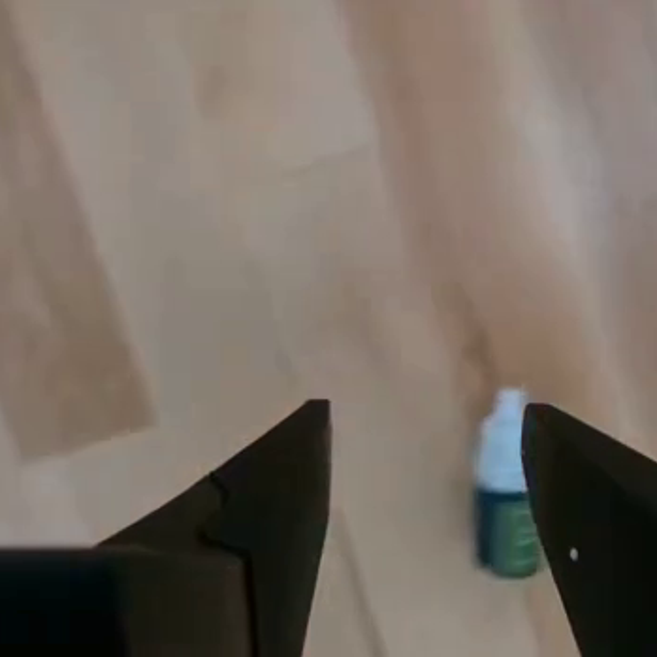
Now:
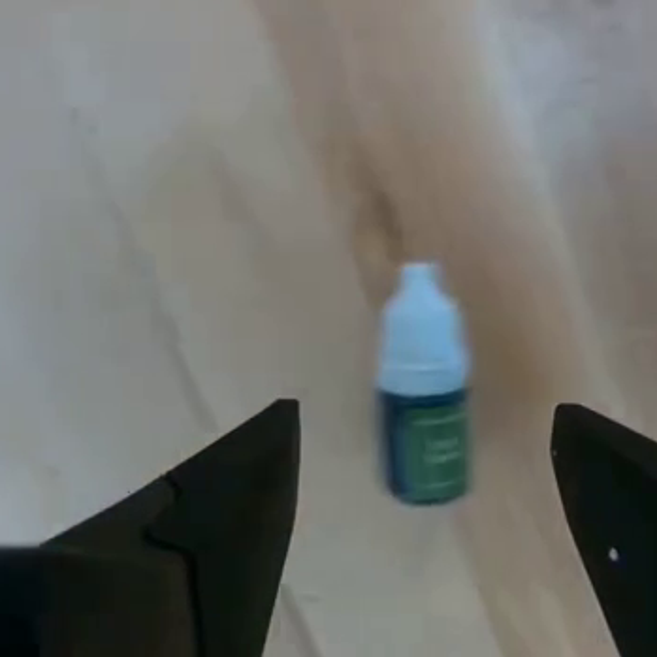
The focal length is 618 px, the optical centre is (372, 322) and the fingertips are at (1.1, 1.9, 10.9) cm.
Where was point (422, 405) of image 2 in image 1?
[510, 499]
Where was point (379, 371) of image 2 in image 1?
[475, 472]
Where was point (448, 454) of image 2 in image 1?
[529, 538]
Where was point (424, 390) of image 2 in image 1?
[512, 488]
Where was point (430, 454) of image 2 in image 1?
[517, 538]
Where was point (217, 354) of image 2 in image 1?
[350, 455]
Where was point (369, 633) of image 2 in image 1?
out of view
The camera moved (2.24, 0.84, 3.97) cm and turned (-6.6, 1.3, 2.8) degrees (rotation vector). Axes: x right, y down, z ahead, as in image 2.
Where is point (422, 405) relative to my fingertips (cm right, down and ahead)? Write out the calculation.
Match in image 1: (510, 499)
Lens distortion: small
Corrected for the turn = (510, 499) rotated by (6.6, -1.3, -2.8) degrees = (499, 417)
Shift in x = 499 - 422 = 77 px
Pixels from centre = 499 - 372 = 127 px
Depth = (focal length × move right - pixels from centre × move ahead) / shift = (618 × 2.24 - 127 × 3.97) / 77 = (1384.32 - 504.19) / 77 = 880.13 / 77 = 11.4 cm
Right of the camera = (x - centre x) × depth / focal length = (422 - 372) × 11.4 / 618 = 0.9 cm
Down from the camera = (y - centre y) × depth / focal length = (405 - 322) × 11.4 / 618 = 1.5 cm
From the fingertips = (right, down, depth) - fingertips = (0.9, 1.5, 11.4) - (1.1, 1.9, 10.9) = (-0.2, -0.4, 0.5) cm
Between the fingers? maybe
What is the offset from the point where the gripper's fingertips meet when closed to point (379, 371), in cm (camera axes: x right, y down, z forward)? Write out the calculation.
Match in image 1: (475, 472)
Lens distortion: small
Corrected for the turn = (475, 472) rotated by (6.6, -1.3, -2.8) degrees = (464, 393)
Shift in x = 464 - 379 = 85 px
Pixels from centre = 464 - 372 = 92 px
Depth = (focal length × move right - pixels from centre × move ahead) / shift = (618 × 2.24 - 92 × 3.97) / 85 = (1384.32 - 365.24) / 85 = 1019.08 / 85 = 12.0 cm
Right of the camera = (x - centre x) × depth / focal length = (379 - 372) × 12.0 / 618 = 0.1 cm
Down from the camera = (y - centre y) × depth / focal length = (371 - 322) × 12.0 / 618 = 1.0 cm
From the fingertips = (right, down, depth) - fingertips = (0.1, 1.0, 12.0) - (1.1, 1.9, 10.9) = (-1.0, -0.9, 1.1) cm
Between the fingers? maybe
